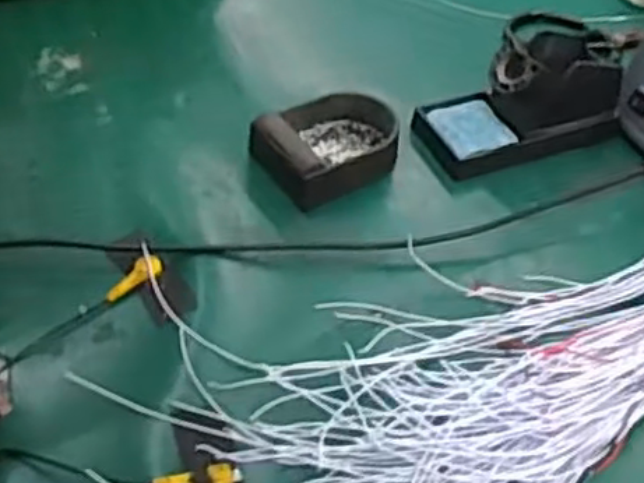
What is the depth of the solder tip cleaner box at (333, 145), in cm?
68.1
